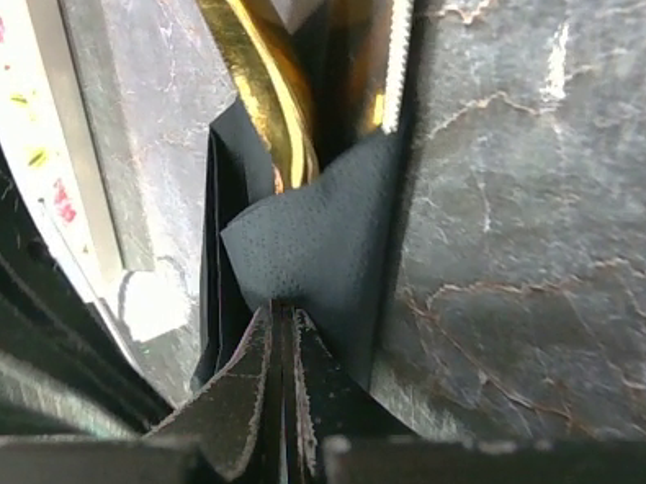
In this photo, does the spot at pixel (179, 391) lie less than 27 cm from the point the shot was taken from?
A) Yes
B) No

B

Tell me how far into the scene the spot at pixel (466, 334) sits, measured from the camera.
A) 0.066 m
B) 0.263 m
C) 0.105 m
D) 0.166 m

C

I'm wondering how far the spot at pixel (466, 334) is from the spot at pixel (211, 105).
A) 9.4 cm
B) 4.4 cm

A

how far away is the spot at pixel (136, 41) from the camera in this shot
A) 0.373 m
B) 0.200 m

B

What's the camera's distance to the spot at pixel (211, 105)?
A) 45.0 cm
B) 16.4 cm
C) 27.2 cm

B

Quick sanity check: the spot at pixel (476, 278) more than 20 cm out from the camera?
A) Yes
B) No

B

